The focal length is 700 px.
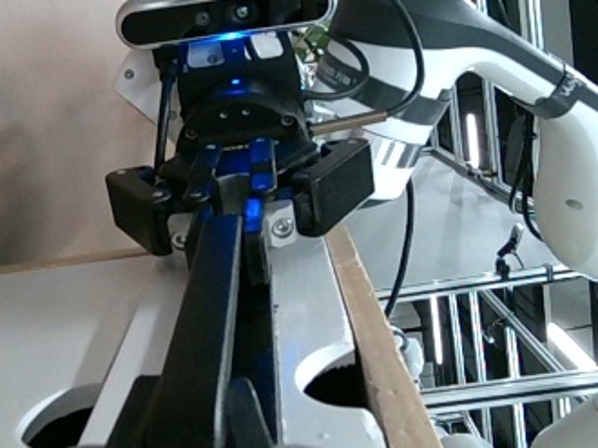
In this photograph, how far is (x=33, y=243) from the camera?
1.635ft

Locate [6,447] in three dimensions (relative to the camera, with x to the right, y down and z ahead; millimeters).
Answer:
(-86, 65, 206)

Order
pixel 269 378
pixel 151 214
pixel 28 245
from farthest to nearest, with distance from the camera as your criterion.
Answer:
pixel 28 245
pixel 151 214
pixel 269 378

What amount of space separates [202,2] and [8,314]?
169 millimetres

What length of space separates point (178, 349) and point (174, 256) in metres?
0.166

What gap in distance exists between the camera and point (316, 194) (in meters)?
0.312

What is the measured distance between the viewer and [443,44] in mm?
493

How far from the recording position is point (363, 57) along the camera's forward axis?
1.621 feet

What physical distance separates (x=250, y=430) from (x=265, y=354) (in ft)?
0.237

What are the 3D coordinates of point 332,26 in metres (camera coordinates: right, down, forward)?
(0.025, -0.148, 0.520)

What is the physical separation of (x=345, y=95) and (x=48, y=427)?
32.8 cm

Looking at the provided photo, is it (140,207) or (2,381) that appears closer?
(2,381)

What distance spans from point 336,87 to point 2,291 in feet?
0.908

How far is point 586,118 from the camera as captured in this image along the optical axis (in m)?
0.516

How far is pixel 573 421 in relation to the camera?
2.252 feet

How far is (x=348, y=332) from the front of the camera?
0.236 m

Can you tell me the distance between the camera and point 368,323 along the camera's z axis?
24.4cm

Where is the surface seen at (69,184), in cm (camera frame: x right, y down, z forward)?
(-20.0, -3.4, 59.8)

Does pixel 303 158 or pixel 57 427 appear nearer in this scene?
pixel 57 427

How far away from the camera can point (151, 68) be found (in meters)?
0.366

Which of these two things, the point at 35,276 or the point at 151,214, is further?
the point at 35,276

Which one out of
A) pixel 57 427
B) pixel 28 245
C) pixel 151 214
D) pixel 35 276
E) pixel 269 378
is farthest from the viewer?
pixel 28 245

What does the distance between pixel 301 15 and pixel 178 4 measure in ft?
0.191
